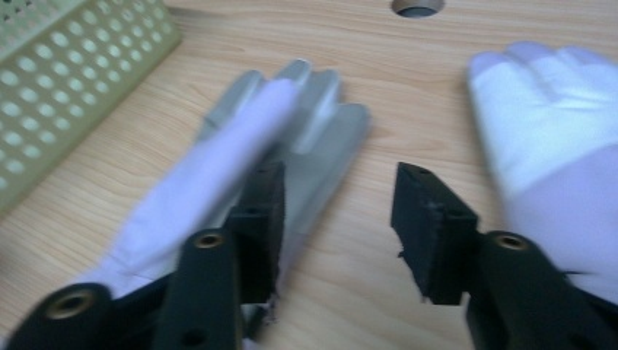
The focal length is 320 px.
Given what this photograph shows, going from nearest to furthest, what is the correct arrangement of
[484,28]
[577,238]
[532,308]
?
[532,308], [577,238], [484,28]

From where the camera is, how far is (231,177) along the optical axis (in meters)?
0.169

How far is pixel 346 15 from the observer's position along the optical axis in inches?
12.40

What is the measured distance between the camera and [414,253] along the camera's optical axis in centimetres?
8.5

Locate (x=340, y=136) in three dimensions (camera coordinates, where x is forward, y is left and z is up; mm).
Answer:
(203, -20, 24)

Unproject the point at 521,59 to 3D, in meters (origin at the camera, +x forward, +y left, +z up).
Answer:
(0.205, -0.139, 0.075)

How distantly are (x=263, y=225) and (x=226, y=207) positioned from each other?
10.6 centimetres

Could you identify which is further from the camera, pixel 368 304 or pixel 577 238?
pixel 368 304

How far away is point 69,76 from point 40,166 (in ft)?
0.247

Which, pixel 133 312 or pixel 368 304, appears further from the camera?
pixel 368 304

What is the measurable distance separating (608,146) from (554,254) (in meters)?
0.059

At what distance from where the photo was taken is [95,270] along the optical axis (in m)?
0.170

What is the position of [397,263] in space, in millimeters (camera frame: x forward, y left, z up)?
(173, -49, -48)

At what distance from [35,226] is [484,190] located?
12.11 inches

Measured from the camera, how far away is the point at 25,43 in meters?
0.216

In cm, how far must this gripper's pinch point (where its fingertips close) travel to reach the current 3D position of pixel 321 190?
7.3

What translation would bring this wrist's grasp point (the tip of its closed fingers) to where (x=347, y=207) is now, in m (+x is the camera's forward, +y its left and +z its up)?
(0.085, -0.015, -0.014)

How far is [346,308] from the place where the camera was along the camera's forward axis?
165mm

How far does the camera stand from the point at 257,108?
0.170 m

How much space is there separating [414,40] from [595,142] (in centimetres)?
17.0

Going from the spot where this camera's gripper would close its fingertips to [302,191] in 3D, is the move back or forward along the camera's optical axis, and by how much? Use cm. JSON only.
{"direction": "forward", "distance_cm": 6.9}

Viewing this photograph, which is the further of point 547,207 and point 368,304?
point 368,304

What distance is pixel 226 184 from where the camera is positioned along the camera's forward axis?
0.168 metres

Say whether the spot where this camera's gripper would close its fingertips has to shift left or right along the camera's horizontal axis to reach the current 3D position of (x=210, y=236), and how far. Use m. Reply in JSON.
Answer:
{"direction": "left", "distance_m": 0.031}

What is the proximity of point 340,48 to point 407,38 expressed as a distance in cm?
6.0

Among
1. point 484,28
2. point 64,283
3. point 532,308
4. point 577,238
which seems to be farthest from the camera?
point 484,28

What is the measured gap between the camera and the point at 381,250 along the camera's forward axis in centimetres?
17.9
